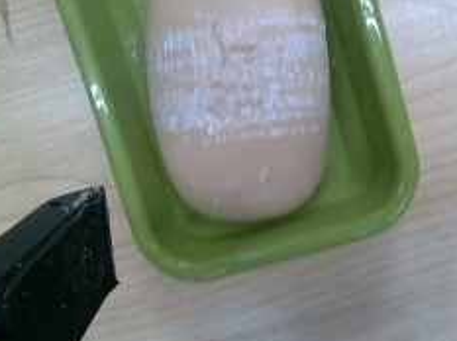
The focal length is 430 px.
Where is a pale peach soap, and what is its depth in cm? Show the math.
Location: (238, 89)
Opposite edges: (150, 92), (330, 92)
Span in the image = 330 - 150 = 180 px
True span ~ 5.6 cm
Distance from the camera = focal length * true span / span in the image = 430 * 5.6 / 180 = 13.4 cm
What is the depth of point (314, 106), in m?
0.129
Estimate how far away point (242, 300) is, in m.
0.174
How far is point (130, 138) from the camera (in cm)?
13.8
